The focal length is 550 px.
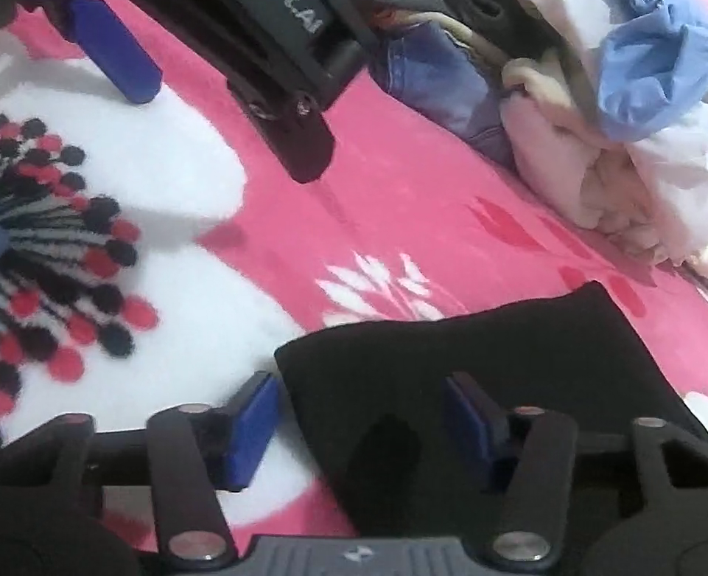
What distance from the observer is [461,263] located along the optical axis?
28.0 centimetres

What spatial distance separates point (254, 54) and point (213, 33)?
0.011m

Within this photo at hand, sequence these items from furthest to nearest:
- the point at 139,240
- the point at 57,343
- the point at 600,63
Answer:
1. the point at 600,63
2. the point at 139,240
3. the point at 57,343

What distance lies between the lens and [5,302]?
13.1 cm

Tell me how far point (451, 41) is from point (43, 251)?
337 mm

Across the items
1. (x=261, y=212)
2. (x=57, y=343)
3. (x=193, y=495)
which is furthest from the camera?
(x=261, y=212)

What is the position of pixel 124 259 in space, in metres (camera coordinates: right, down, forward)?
(-0.071, -0.008, 0.162)

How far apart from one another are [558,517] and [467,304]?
0.646 feet

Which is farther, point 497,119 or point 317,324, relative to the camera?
point 497,119

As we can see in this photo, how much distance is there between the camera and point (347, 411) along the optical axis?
0.541 ft

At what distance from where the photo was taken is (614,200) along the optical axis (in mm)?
483

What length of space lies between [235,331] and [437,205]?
0.177 meters

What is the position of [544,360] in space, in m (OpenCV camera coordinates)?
(0.090, 0.035, 0.250)

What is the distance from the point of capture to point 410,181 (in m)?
0.313

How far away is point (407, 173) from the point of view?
0.318m

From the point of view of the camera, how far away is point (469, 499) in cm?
15.6

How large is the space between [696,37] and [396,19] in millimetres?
237

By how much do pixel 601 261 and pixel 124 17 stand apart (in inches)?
15.74

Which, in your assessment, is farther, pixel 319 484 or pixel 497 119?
pixel 497 119

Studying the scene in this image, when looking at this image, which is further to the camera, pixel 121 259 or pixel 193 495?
pixel 121 259

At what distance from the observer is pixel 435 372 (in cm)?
19.3

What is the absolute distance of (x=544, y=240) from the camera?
1.271 ft

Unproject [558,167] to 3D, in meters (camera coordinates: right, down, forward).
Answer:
(0.171, -0.100, 0.435)
